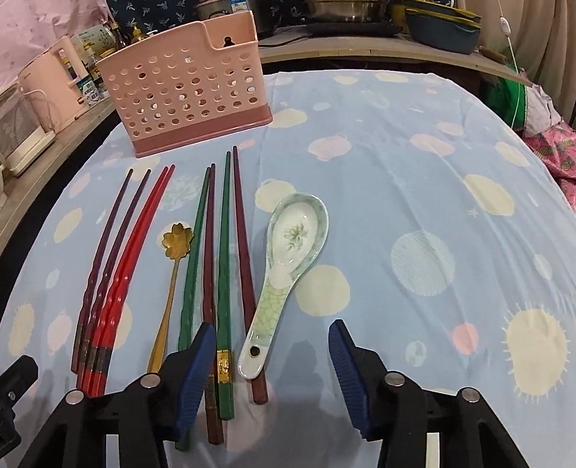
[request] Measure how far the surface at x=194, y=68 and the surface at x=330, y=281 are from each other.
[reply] 258 mm
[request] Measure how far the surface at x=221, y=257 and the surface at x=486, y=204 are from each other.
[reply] 219 mm
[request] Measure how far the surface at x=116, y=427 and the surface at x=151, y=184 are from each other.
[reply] 255 mm
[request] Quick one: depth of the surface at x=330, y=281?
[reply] 162 mm
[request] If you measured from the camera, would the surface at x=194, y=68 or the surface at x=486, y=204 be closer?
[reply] The surface at x=486, y=204
